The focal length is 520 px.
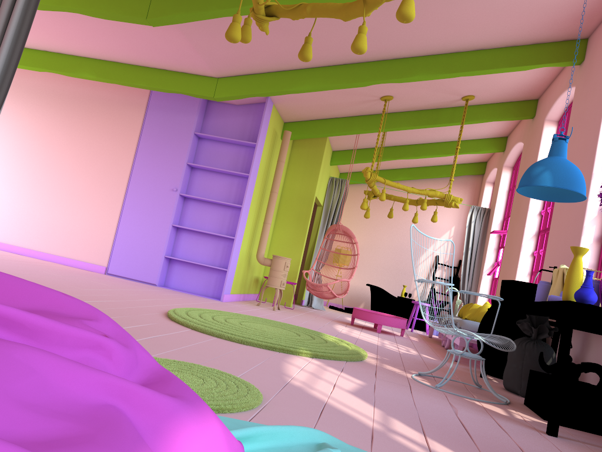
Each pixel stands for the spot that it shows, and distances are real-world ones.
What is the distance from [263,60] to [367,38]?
4.35 ft

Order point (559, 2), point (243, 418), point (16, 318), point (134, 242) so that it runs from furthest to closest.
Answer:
point (134, 242) > point (559, 2) > point (243, 418) > point (16, 318)

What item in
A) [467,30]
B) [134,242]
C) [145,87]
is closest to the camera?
[467,30]

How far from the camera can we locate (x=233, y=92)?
271 inches

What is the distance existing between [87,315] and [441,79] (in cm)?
693

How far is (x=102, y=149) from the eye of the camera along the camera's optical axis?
797 centimetres

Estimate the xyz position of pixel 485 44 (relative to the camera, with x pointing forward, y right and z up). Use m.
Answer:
(6.33, 2.24, 2.27)

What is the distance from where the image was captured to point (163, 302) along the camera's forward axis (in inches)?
223

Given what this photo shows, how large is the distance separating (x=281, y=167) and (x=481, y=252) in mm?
4638

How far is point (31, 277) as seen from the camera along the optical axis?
537cm

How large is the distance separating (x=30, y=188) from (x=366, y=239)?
292 inches

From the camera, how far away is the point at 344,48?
6.28m

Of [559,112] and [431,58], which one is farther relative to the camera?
[559,112]

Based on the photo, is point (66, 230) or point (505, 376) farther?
point (66, 230)

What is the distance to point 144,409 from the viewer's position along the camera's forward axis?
1.08 metres

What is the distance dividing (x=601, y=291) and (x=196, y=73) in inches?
216

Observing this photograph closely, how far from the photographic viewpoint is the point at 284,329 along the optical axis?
5.24 meters

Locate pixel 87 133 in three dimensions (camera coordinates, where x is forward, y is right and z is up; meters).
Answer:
(8.03, -3.29, 1.51)

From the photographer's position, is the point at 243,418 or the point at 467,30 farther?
the point at 467,30

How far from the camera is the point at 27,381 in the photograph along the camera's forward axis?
0.88 metres

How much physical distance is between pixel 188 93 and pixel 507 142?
252 inches

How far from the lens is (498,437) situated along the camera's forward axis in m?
2.77

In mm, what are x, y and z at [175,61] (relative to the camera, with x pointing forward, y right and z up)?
(6678, -1608, 2182)
